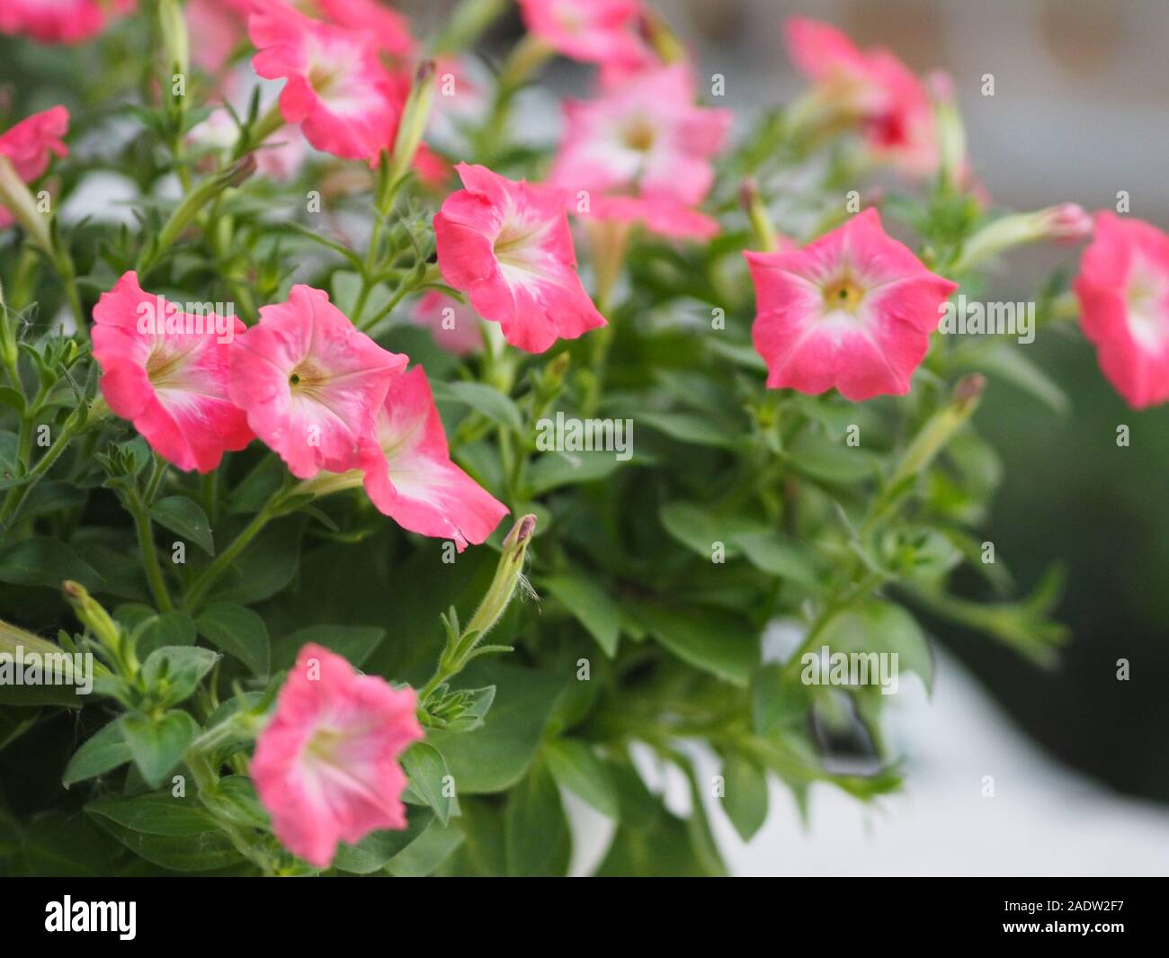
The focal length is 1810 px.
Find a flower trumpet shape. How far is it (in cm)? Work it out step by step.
Location: (334, 756)
Edge pixels: (315, 863), (347, 662)
Size in pixels = sqrt((347 - 315)^2 + (863 - 662)^2) = 204 px
True size: about 5.5 cm
Distance from the camera = focal length * true size / size in pixels = 1810 * 5.5 / 204 = 48.8 cm
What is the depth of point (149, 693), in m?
0.519
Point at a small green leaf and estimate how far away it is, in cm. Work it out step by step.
Location: (158, 742)
Edge pixels: (135, 762), (190, 716)
Size in pixels = sqrt((190 - 135)^2 + (762 - 716)^2) = 72 px
True size: about 2.0 cm
Distance from the camera = focal length * true size / size in pixels = 1810 * 2.0 / 72 = 50.3 cm
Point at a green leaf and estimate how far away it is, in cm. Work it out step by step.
Location: (166, 830)
Edge pixels: (86, 805), (241, 857)
Size in pixels = sqrt((241 - 86)^2 + (857 - 805)^2) = 163 px
True size: about 5.2 cm
Distance from the camera = focal length * true size / size in pixels = 1810 * 5.2 / 163 = 57.7 cm
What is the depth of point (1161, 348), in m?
0.721
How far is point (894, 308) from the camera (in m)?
0.611
